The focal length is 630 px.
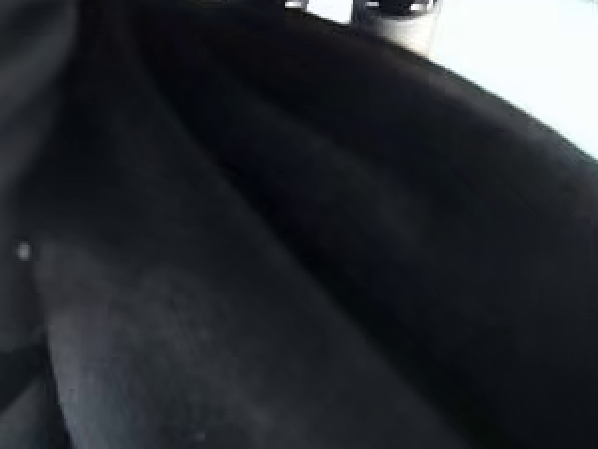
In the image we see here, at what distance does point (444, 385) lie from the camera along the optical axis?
2.66 inches

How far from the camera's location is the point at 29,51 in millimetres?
60

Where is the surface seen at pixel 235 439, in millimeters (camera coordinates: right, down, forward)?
(-6, 22, 62)

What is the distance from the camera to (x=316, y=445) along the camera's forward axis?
0.208 feet

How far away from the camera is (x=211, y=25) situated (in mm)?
97

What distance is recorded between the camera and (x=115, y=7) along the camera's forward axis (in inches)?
3.08

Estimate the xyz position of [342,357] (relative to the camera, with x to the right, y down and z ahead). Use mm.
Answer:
(4, 14, 66)

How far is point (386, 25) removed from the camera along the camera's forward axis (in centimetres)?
11.1

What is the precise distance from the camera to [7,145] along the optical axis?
65 mm

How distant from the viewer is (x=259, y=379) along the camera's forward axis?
0.064m

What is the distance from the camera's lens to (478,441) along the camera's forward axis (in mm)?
67

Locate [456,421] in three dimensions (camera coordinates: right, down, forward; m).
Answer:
(0.016, 0.021, 0.067)
